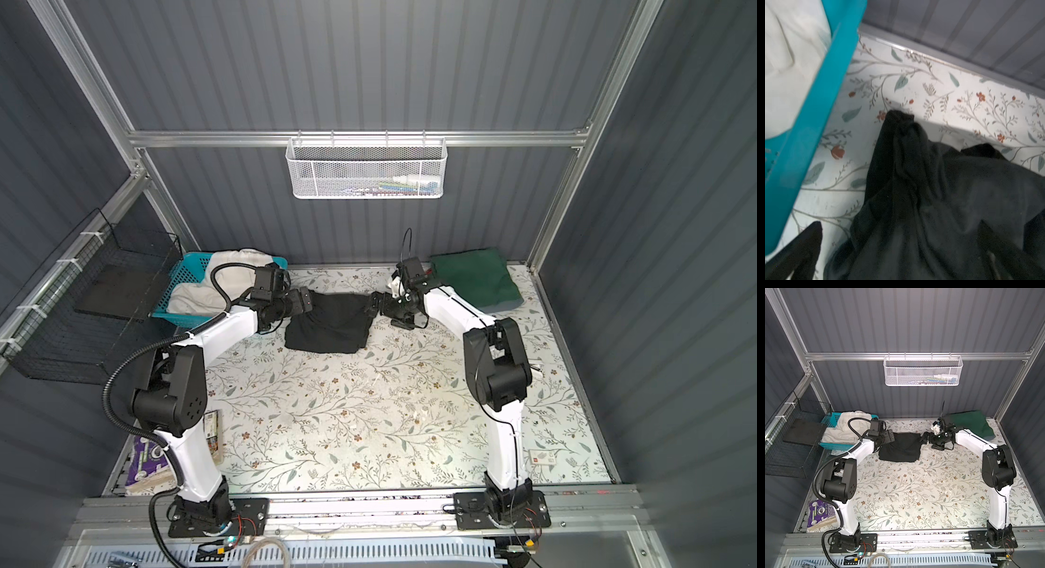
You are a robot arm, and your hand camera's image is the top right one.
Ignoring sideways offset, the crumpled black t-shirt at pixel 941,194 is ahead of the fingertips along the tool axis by 38 millimetres.
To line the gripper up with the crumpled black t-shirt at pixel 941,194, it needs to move 37 millimetres right.
